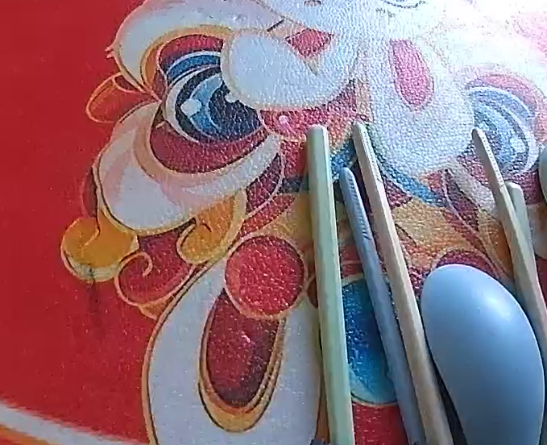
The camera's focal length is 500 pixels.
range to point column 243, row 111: 18.6 cm
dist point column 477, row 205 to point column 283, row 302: 8.1 cm
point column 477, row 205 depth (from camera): 17.0 cm
